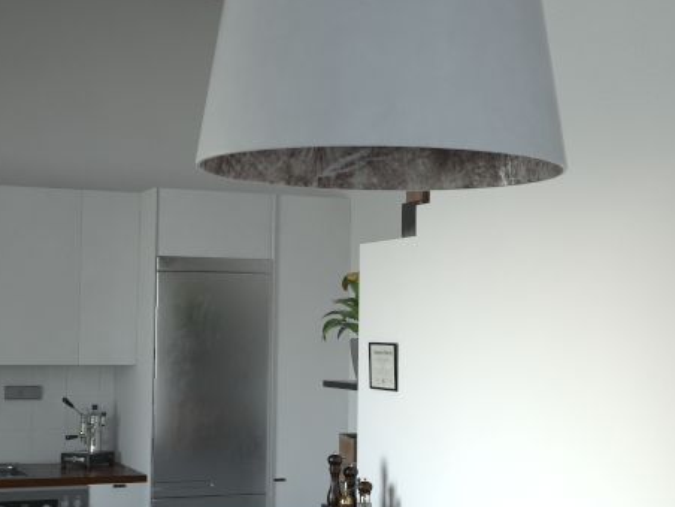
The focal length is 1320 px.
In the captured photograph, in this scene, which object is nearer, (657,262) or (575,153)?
(657,262)

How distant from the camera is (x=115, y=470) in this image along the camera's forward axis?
271 inches

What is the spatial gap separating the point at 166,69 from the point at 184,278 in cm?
145

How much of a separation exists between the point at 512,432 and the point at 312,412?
2975mm

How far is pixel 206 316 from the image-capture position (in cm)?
681

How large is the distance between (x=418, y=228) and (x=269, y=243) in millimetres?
2228

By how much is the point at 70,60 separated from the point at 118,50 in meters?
0.28

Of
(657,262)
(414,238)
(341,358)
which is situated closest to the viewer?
(657,262)

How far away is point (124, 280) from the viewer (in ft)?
22.9

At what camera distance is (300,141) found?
2182 mm

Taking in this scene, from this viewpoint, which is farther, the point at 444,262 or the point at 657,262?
the point at 444,262

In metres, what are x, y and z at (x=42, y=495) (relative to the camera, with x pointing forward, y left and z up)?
(6.49, 1.43, -1.17)

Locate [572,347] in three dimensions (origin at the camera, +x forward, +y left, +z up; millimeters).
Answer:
(3839, -687, -275)

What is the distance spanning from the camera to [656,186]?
3.48 meters

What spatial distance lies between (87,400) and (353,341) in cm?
227

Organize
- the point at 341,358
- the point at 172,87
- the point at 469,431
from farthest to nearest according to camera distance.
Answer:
the point at 172,87
the point at 341,358
the point at 469,431

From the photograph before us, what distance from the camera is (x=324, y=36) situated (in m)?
2.21

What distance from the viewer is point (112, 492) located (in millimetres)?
6619

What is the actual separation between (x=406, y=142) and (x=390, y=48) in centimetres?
16

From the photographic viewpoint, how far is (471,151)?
109 inches

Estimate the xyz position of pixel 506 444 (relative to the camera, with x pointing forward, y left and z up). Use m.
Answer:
(4.18, -0.54, -0.61)

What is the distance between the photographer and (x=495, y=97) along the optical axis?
2223mm

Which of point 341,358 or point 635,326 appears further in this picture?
point 341,358
